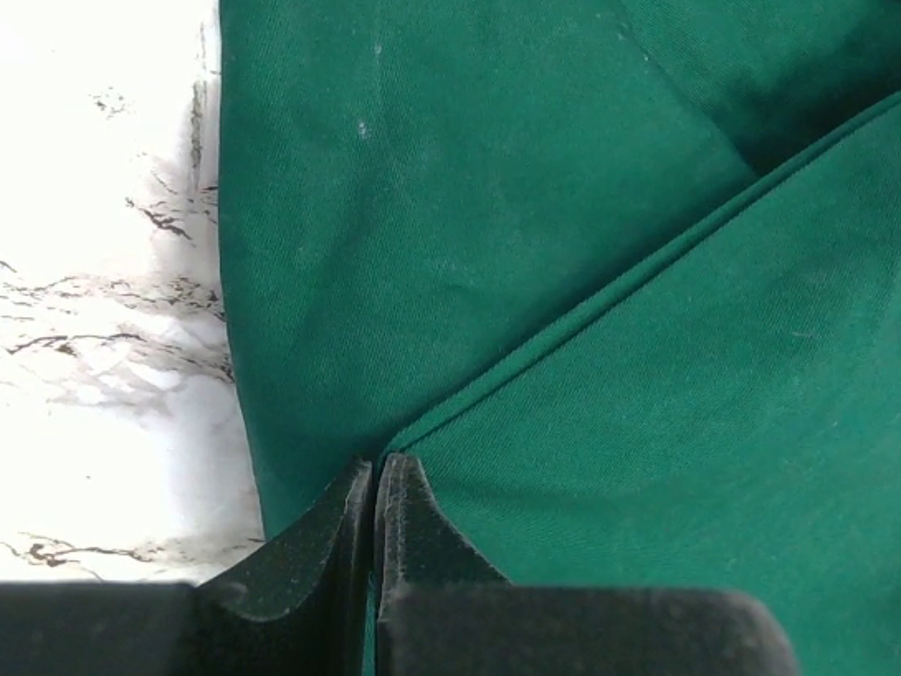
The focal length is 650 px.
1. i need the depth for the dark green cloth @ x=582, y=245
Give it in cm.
20.1 cm
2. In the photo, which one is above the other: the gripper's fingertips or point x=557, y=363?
point x=557, y=363
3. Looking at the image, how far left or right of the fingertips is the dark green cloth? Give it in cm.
right 6.1 cm
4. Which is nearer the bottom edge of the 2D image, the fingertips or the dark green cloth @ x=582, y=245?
the fingertips
